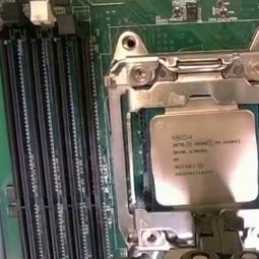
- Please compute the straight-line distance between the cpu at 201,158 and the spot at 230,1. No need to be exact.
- About 64 millimeters
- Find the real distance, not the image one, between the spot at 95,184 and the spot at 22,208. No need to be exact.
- About 34 millimeters
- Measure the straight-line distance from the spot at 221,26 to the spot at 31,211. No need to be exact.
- About 114 millimeters
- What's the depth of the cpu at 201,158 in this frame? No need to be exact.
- About 160 millimeters
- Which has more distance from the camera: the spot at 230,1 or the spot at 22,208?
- The spot at 22,208
